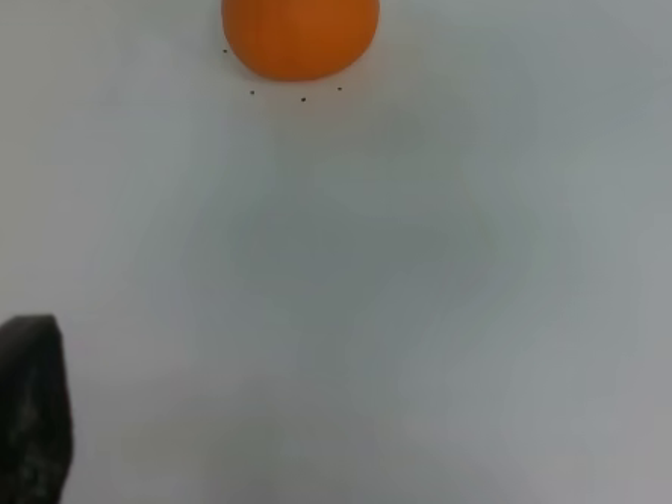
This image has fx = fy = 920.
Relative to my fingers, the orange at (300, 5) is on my left.
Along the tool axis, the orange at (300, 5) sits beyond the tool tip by 35.6 cm.
